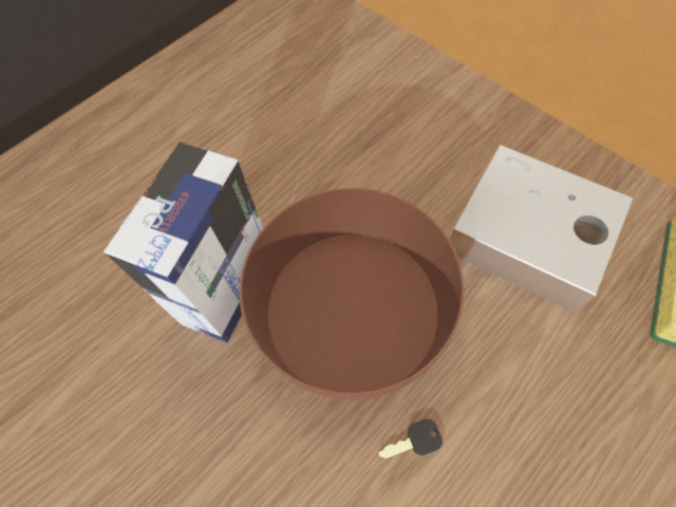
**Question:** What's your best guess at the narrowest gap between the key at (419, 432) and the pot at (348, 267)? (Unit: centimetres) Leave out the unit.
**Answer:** 2.2

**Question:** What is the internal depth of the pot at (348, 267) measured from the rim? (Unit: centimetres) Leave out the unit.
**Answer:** 4.6

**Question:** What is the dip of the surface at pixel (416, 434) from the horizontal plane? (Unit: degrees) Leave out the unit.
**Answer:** 0

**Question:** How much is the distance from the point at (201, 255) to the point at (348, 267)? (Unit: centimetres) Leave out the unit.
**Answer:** 11.6

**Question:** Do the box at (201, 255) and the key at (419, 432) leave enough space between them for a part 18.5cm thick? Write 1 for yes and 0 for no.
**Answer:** 0

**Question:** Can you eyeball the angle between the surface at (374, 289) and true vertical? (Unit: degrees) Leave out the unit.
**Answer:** 90

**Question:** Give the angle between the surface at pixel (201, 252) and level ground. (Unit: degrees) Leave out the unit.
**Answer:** 90

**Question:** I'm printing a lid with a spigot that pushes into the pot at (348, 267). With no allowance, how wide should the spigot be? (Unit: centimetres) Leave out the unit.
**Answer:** 12.4

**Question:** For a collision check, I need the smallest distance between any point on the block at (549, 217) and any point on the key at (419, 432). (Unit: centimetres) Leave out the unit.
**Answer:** 10.7

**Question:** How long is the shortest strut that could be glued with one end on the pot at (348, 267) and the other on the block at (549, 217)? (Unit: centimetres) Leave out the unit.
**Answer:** 1.7

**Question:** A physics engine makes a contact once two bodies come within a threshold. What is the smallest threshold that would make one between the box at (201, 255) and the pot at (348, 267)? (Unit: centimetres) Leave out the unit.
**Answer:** 0.4

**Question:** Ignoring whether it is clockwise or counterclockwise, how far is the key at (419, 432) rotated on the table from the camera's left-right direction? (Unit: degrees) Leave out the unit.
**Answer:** 19

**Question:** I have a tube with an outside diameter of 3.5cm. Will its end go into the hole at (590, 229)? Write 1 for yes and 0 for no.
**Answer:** 0

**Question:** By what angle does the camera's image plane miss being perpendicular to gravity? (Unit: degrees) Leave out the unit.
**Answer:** 27

